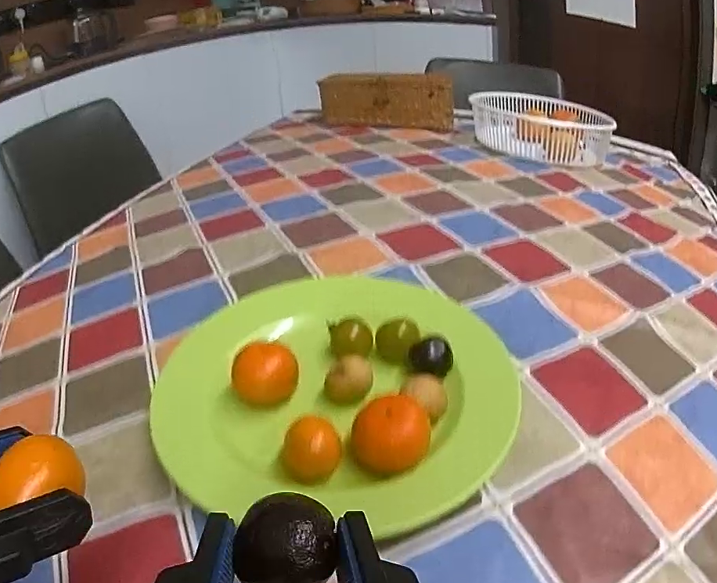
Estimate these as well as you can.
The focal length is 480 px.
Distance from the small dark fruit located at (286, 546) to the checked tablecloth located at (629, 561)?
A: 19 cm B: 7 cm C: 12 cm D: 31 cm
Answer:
A: 19 cm
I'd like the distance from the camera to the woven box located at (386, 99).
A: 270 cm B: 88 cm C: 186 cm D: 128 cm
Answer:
B: 88 cm
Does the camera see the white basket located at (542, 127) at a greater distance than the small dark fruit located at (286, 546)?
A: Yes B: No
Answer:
A: Yes
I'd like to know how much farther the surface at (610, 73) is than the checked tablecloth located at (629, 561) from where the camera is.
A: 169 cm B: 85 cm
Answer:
A: 169 cm
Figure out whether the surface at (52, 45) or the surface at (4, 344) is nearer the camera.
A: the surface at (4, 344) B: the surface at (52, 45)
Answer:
A: the surface at (4, 344)
